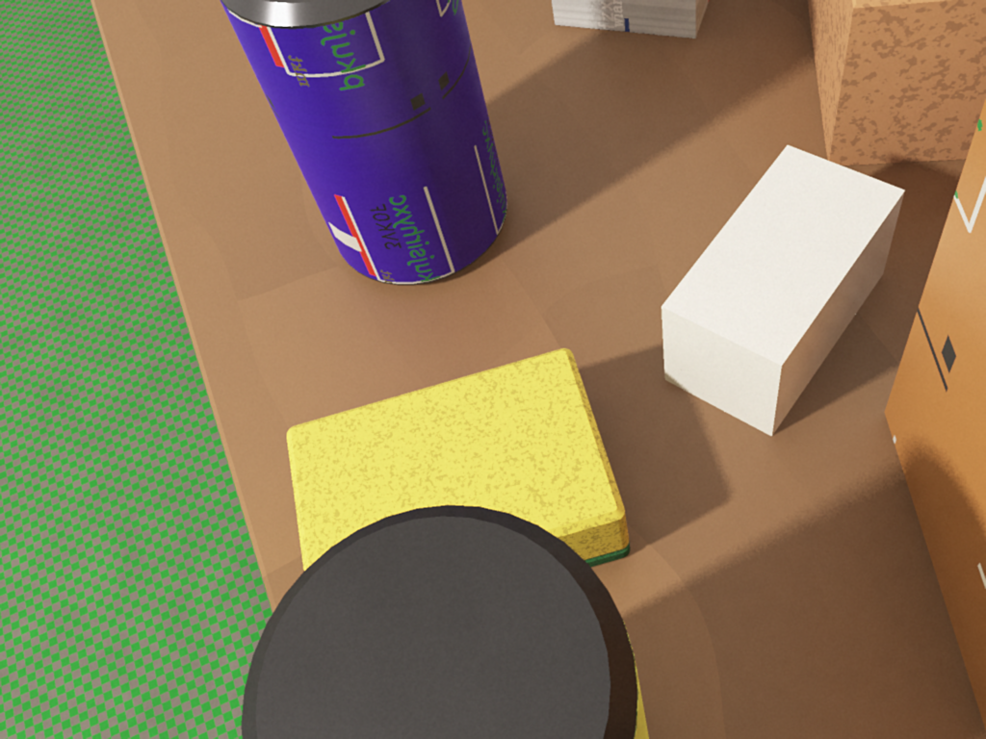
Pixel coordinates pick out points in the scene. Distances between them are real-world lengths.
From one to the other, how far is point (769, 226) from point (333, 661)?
19.3cm

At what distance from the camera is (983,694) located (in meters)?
0.251

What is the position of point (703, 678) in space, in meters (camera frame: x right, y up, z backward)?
(0.057, -0.084, -0.273)

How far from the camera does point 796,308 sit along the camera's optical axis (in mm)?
281

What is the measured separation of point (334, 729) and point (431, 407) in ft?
0.474

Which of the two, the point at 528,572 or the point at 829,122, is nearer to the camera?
the point at 528,572

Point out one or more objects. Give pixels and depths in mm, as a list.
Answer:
- sponge (465, 457): 286 mm

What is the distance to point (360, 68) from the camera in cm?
27.5

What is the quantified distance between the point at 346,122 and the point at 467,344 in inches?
3.51

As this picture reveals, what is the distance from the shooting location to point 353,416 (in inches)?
11.79

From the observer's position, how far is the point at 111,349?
4.981 ft

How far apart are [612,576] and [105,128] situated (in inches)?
68.46

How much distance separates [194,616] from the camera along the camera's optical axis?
1264 mm

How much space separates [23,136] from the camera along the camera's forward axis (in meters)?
1.820

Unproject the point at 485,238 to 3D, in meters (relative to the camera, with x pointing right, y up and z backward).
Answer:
(-0.003, 0.046, -0.354)

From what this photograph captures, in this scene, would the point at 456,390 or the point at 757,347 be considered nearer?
the point at 757,347

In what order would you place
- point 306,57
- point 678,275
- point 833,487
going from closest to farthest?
1. point 306,57
2. point 833,487
3. point 678,275

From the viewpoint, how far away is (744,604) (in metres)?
0.281
